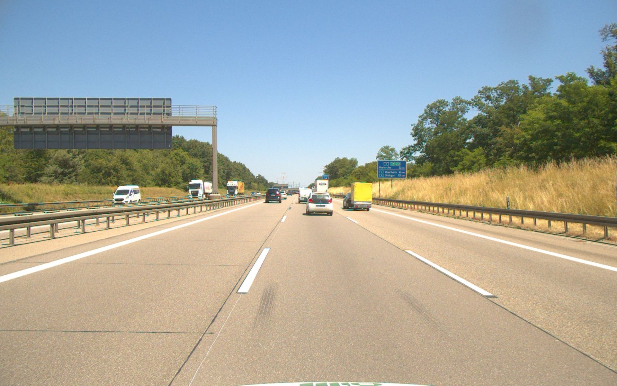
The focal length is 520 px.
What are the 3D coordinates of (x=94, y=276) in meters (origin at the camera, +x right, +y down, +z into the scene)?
(-3.66, 1.38, 8.68)

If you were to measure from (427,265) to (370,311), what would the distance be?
174 inches

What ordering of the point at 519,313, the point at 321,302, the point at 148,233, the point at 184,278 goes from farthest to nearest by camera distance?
the point at 148,233
the point at 184,278
the point at 321,302
the point at 519,313

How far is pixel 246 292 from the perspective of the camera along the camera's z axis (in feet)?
24.7

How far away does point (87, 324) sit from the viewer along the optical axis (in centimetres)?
565

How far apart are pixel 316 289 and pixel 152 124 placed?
43.2m

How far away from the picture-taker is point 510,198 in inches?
1019

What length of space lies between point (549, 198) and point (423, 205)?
21531 mm

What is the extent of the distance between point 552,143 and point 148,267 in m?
38.9

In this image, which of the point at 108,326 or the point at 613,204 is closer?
the point at 108,326

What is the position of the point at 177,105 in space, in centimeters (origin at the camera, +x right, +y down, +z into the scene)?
(-1240, -737, 4741)

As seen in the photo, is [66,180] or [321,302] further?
[66,180]

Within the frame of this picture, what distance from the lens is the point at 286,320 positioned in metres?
5.98

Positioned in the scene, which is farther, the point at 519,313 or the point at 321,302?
the point at 321,302

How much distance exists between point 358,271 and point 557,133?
118 feet

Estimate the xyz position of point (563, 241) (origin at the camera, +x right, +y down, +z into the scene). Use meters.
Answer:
(8.01, 1.59, 16.64)

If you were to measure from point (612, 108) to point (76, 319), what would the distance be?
39.4 metres

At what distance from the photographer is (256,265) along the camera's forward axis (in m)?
10.3

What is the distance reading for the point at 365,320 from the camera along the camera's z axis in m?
6.14

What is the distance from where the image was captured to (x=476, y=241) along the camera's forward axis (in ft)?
53.0

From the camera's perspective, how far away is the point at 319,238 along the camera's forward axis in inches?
635

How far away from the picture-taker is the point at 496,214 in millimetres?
29678

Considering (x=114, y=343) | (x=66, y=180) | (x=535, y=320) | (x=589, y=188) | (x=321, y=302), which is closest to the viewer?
(x=114, y=343)
